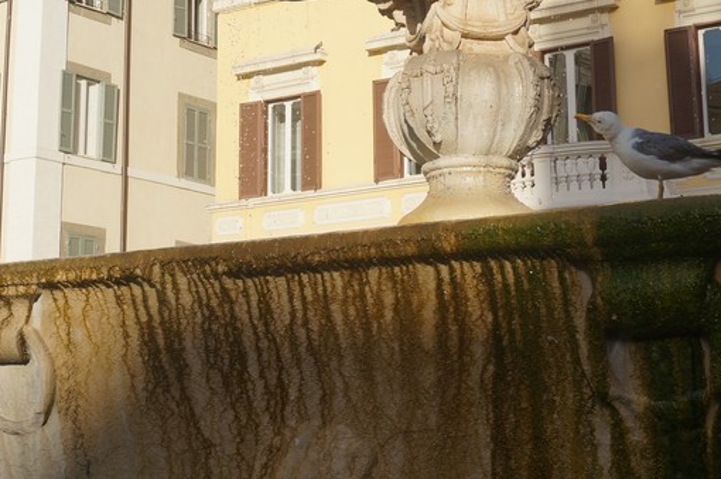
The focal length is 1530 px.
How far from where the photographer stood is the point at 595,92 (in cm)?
2231

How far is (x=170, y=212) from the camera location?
1214 inches

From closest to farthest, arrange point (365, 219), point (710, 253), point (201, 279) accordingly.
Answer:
point (710, 253)
point (201, 279)
point (365, 219)

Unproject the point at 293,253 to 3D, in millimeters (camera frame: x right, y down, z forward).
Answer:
(-257, 52, 5908)

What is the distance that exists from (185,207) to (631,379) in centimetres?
2632

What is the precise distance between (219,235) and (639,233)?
2082cm

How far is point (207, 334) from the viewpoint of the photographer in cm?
631

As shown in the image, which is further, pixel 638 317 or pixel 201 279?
pixel 201 279

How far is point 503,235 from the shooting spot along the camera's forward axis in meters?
5.46

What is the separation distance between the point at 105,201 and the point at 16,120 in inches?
91.9

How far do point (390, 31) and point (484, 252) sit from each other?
1863 cm

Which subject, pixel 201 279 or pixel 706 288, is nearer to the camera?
pixel 706 288

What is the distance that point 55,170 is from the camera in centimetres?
2798

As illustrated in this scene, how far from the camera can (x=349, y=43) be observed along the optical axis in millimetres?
24871

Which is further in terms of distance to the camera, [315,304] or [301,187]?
[301,187]

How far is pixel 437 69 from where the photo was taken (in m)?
7.76

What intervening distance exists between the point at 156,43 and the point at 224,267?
83.8ft

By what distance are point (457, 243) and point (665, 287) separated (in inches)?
30.7

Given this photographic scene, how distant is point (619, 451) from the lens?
17.9ft

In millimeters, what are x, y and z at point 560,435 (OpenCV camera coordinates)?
(725, 708, 5582)

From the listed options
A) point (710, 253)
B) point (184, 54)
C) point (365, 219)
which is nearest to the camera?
point (710, 253)

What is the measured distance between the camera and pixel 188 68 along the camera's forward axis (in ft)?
105

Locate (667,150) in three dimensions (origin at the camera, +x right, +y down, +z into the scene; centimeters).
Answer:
(148, -43, 729)
